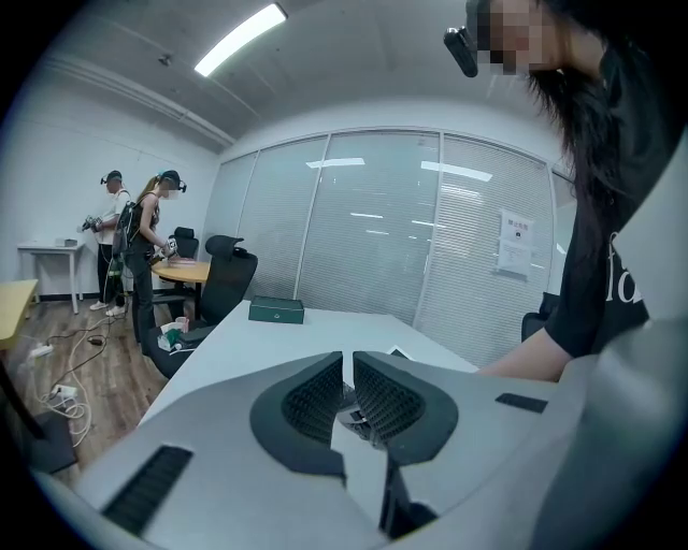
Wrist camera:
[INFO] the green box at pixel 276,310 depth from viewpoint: 26 inches
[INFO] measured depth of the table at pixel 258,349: 18 inches
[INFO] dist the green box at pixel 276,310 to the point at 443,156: 64 inches
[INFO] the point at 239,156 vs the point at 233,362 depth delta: 58 inches
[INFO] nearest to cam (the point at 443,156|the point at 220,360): the point at 220,360
